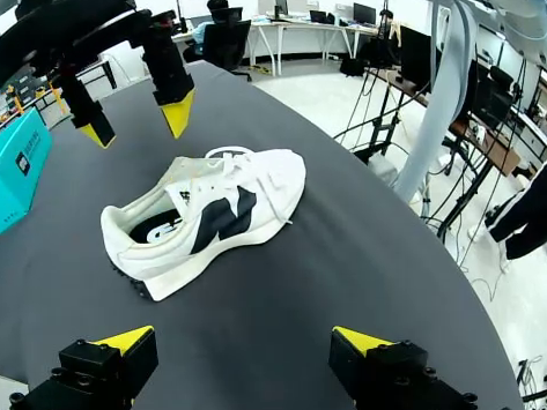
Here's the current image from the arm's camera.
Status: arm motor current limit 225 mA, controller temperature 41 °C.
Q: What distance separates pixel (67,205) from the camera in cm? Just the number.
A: 36.3
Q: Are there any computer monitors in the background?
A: Yes, there are monitors on the desks in the background.
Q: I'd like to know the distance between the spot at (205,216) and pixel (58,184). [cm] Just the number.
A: 46.7
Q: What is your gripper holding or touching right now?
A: My gripper isn't holding or touching anything.
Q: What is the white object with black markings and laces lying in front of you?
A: It is a white athletic shoe.
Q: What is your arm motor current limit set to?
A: My arm motor current limit is set to 225 mA.
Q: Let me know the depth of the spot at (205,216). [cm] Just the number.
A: 24.3
